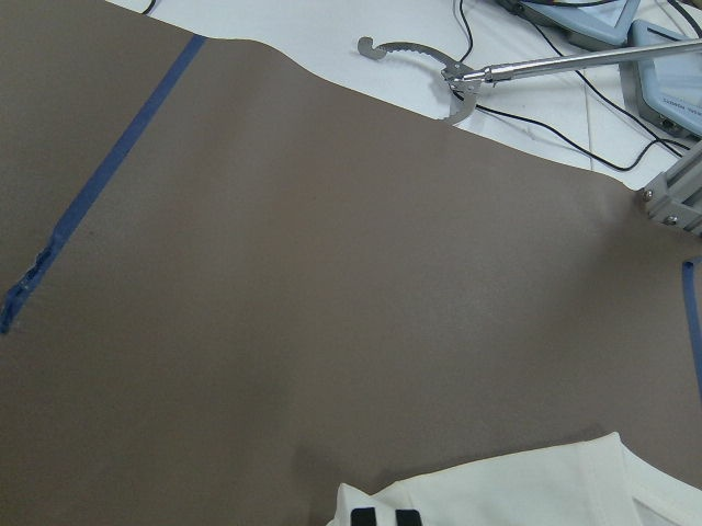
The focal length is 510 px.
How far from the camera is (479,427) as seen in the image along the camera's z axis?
0.899 ft

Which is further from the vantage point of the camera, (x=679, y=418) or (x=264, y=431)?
(x=679, y=418)

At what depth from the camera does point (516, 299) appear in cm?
32.7

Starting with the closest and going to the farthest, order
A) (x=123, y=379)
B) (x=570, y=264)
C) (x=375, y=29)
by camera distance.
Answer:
1. (x=123, y=379)
2. (x=570, y=264)
3. (x=375, y=29)

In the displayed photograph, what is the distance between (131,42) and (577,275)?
1.161ft

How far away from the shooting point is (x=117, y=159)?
307mm

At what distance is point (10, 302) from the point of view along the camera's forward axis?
247 mm

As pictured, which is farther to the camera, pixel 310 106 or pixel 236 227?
pixel 310 106

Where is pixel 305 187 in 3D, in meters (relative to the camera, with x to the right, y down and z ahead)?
(-0.030, -0.051, 0.332)

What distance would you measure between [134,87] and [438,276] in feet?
0.778

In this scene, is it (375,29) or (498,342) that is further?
(375,29)

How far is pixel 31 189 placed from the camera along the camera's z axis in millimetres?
282

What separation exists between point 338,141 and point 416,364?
0.168 m

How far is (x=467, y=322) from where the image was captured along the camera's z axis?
30.8 cm

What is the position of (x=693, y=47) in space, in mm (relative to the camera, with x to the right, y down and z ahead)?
(472, -301, 698)

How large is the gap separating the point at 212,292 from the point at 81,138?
13.0 cm

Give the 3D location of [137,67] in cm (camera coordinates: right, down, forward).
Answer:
(-14.7, -13.7, 35.1)

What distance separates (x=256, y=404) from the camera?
25.1 centimetres

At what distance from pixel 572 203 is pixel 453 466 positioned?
9.02 inches

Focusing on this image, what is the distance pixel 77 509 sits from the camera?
8.29 inches

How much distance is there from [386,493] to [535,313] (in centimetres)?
15.1

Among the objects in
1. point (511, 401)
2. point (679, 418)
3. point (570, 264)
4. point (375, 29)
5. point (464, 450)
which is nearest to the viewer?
point (464, 450)

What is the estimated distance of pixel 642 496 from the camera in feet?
0.905
